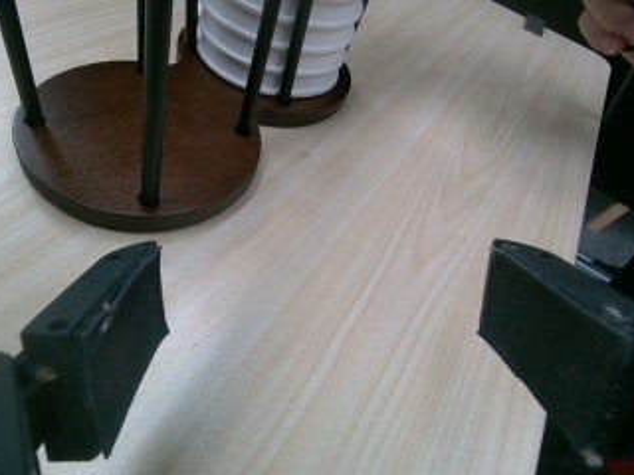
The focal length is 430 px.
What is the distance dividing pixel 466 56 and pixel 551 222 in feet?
0.607

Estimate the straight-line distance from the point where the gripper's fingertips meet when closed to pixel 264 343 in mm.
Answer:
58

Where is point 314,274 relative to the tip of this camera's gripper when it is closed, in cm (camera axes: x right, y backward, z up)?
(-0.2, -7.1, -0.8)

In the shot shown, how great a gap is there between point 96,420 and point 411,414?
0.407 feet

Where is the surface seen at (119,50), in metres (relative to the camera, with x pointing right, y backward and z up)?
(-0.115, -0.241, 0.109)

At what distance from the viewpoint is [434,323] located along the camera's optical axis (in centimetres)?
18.9

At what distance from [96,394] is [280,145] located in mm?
181

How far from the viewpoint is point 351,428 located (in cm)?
15.0

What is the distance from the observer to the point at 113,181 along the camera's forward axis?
16.7 centimetres

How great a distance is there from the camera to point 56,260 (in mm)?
151

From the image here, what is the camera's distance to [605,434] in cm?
7.1

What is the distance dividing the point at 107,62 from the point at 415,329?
199mm

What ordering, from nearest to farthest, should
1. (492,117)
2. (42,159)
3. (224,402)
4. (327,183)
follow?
(224,402) < (42,159) < (327,183) < (492,117)

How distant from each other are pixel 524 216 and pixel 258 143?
160mm

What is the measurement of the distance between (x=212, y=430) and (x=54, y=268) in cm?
8.2

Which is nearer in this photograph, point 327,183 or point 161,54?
point 161,54

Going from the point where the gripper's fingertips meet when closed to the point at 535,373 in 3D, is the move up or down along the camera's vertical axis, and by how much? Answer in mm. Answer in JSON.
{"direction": "down", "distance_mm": 19}

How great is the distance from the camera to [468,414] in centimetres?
16.8

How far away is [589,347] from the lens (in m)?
0.073

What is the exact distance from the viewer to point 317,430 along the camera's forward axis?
14.6 centimetres

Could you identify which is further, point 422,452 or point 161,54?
point 422,452

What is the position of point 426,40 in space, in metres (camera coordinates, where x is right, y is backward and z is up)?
(0.092, -0.372, 0.167)

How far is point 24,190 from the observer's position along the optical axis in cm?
16.4

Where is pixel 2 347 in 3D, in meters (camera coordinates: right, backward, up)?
(-0.100, -0.129, -0.035)

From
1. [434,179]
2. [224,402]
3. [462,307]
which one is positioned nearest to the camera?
[224,402]

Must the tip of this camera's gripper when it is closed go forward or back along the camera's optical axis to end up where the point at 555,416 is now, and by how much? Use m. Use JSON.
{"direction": "back", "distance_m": 0.033}

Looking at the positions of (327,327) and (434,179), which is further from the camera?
(434,179)
